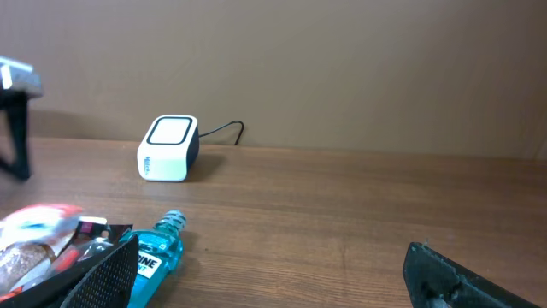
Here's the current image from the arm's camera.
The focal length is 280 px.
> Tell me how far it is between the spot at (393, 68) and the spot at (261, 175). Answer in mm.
about 331 mm
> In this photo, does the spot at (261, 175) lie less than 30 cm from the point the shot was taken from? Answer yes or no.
no
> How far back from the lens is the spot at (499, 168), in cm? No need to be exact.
about 54 cm
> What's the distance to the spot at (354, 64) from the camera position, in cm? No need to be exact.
about 54 cm
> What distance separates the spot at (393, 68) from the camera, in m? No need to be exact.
about 0.54 m
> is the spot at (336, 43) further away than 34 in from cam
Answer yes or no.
no
